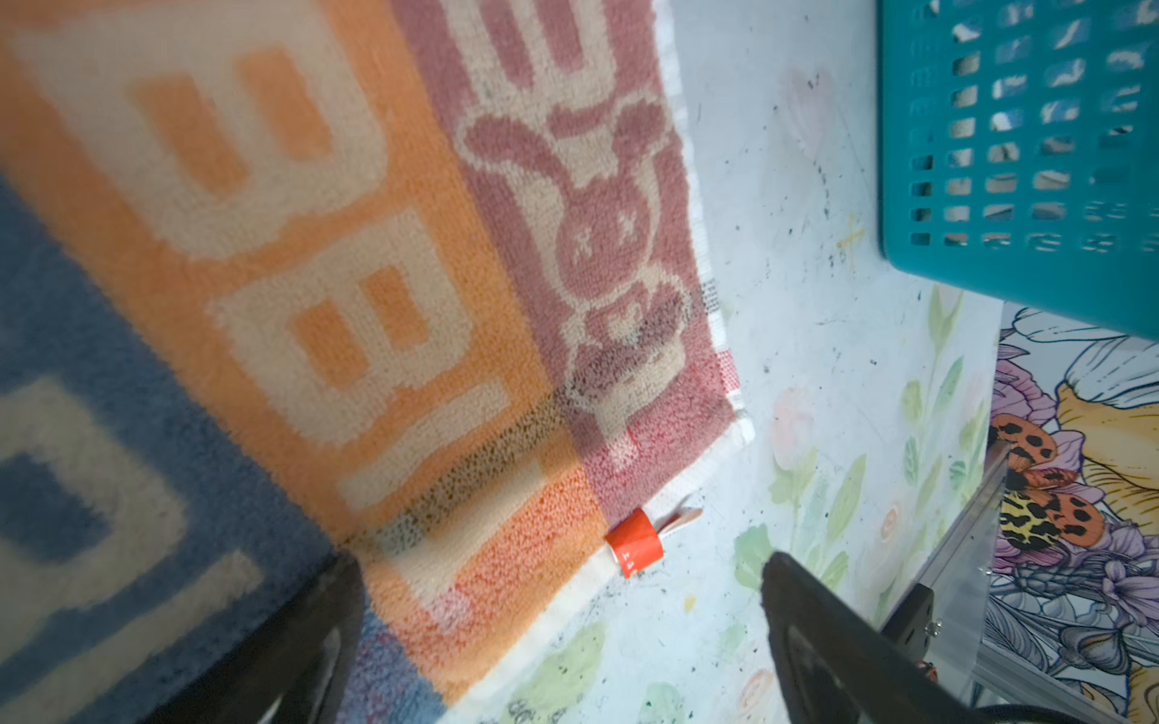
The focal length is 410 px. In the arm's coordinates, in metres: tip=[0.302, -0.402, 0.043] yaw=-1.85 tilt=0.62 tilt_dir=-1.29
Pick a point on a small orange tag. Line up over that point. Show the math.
Small orange tag: at (634, 541)
Where the gripper would land: (510, 521)
Offset right in the picture ≈ 0.045 m
Offset up in the picture ≈ -0.019 m
Picture right, in the arm's axes = (cos(yaw), sin(yaw)) = (cos(-1.85), sin(-1.85)) = (-0.276, -0.961)
Picture up, in the arm's axes = (-sin(yaw), cos(yaw)) = (0.961, -0.276)
Move = offset right × picture right + offset up × picture up = 0.045 × (-0.276, -0.961) + (-0.019) × (0.961, -0.276) = (-0.031, -0.038) m
Goal = tip + move = (0.302, -0.402) + (-0.031, -0.038) = (0.271, -0.440) m
Length of the move = √((-0.031)² + (-0.038)²) = 0.049 m
Lined up before moving (within 0.02 m)? 0.049 ≥ 0.02, so no
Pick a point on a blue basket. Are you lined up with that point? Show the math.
Blue basket: at (1020, 119)
Where the gripper would land: (510, 521)
Offset right in the picture ≈ 0.177 m
Offset up in the picture ≈ 0.118 m
Picture right, in the arm's axes = (cos(yaw), sin(yaw)) = (cos(-1.85), sin(-1.85)) = (-0.276, -0.961)
Picture up, in the arm's axes = (-sin(yaw), cos(yaw)) = (0.961, -0.276)
Move = offset right × picture right + offset up × picture up = 0.177 × (-0.276, -0.961) + 0.118 × (0.961, -0.276) = (0.065, -0.203) m
Goal = tip + move = (0.302, -0.402) + (0.065, -0.203) = (0.367, -0.605) m
Length of the move = √(0.065² + (-0.203)²) = 0.213 m
Lined up (within 0.02 m)? 0.213 ≥ 0.02, so no
